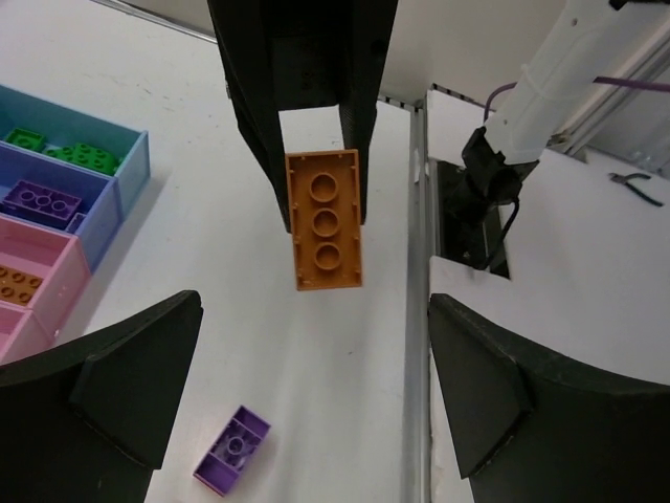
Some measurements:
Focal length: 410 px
Q: Q: distance between pixel 342,230 and pixel 170,474?
a: 44.6 centimeters b: 29.5 centimeters
A: b
Q: Q: distance between pixel 322,351 and pixel 495,18?
a: 38.9 centimeters b: 62.5 centimeters c: 24.2 centimeters
A: b
Q: Q: distance between pixel 23,139 and pixel 326,473?
a: 49.1 centimeters b: 106.9 centimeters c: 10.3 centimeters d: 22.5 centimeters
A: a
Q: How far away does pixel 326,473 sit from the point where this was shot?
a: 19.6 centimeters b: 39.1 centimeters
A: b
Q: So how far away from us is pixel 495,18 in this picture?
a: 68.4 centimeters b: 42.6 centimeters
A: a
